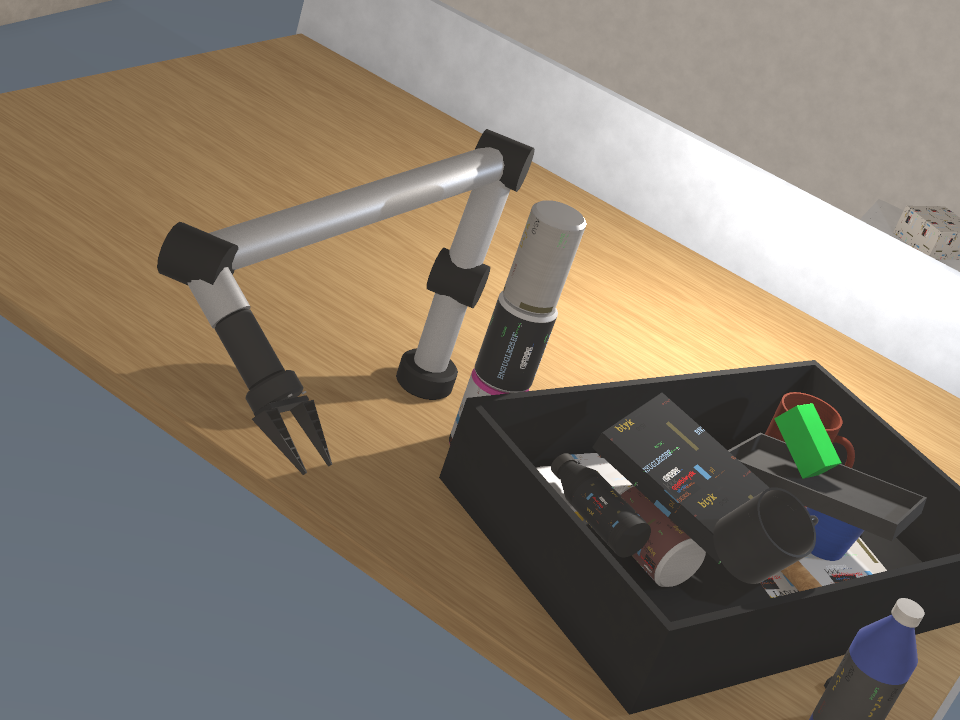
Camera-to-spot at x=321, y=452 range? 1.6 metres
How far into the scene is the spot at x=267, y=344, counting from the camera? 1.6 metres
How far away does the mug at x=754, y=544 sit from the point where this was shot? 1.7 metres
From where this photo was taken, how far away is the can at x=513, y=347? 1.8 metres
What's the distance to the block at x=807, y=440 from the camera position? 1.9 metres
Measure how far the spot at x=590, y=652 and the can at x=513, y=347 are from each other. 0.4 metres
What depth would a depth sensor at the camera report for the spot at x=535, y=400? 1.8 metres
